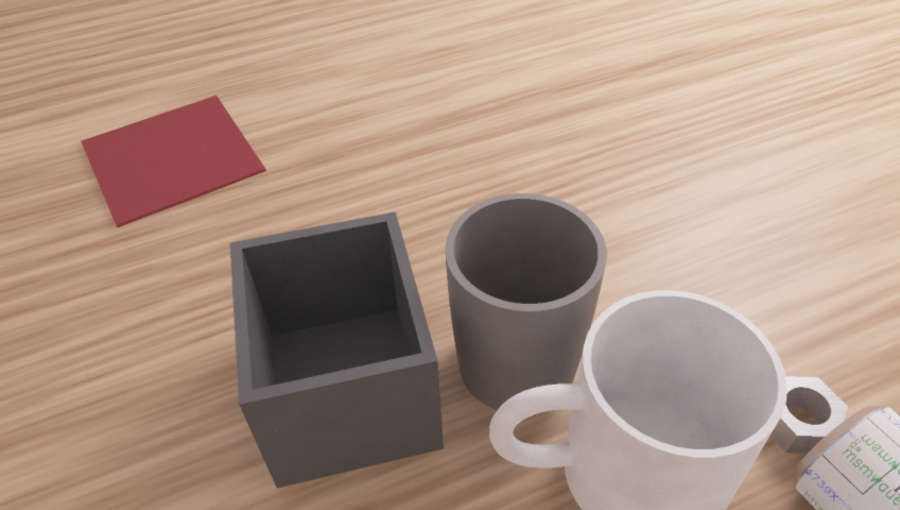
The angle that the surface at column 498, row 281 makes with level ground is 86 degrees.
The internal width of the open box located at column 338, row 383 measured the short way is 2.7 inches.
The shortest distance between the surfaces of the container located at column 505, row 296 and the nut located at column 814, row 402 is 3.5 inches.
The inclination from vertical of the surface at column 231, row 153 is 90 degrees.
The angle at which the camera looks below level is 47 degrees.
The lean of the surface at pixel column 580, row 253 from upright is 1 degree.
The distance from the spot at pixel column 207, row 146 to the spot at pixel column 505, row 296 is 10.0 inches.
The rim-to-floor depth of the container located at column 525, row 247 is 3.4 inches.
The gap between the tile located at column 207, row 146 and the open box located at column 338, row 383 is 5.1 inches.
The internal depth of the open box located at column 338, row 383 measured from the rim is 2.7 inches.
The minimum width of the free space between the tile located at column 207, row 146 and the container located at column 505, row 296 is 7.7 inches.
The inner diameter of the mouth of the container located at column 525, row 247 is 2.5 inches.
